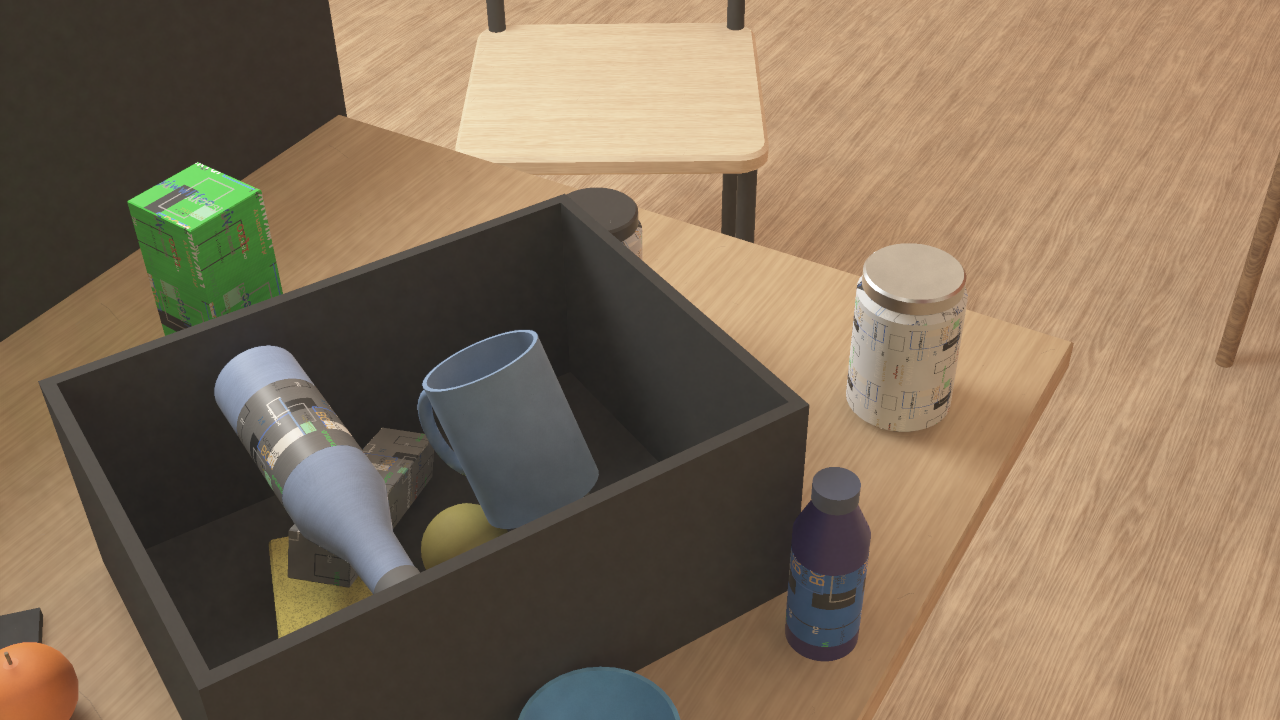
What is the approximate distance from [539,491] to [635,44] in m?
1.428

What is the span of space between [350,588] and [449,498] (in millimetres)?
136

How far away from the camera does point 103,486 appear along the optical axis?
857mm

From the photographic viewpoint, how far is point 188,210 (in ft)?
3.337

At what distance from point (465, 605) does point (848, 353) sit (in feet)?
1.653

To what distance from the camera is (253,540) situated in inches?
41.39

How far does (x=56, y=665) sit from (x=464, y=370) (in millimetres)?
319

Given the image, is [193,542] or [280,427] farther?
[193,542]

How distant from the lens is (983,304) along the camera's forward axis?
2.471 meters

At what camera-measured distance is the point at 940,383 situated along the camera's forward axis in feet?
3.637

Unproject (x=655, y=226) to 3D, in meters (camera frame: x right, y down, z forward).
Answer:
(0.015, -0.127, 1.371)

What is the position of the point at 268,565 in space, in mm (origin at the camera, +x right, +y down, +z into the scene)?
(-267, 148, 1032)

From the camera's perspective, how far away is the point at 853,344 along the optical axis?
1122 millimetres

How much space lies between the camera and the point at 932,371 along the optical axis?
1.095 m

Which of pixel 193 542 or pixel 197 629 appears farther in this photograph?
pixel 193 542

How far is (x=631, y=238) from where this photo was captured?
1153 mm

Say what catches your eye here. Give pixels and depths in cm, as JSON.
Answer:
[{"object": "bottle", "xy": [312, 463], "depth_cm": 88.2}, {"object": "mug", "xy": [508, 428], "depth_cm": 92.3}]
